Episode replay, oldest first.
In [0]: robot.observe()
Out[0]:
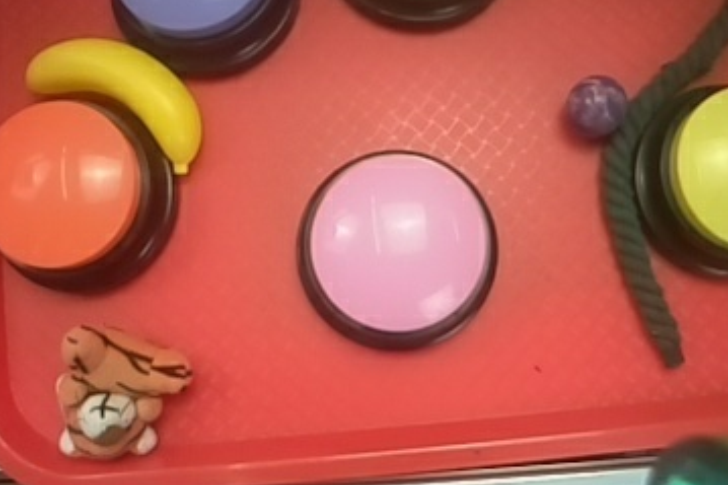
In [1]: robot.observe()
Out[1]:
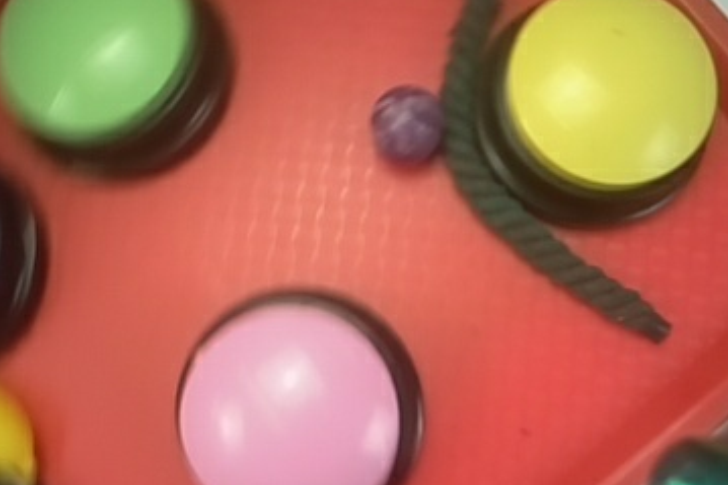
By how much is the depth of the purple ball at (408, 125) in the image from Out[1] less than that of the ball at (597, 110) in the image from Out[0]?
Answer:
54 mm.
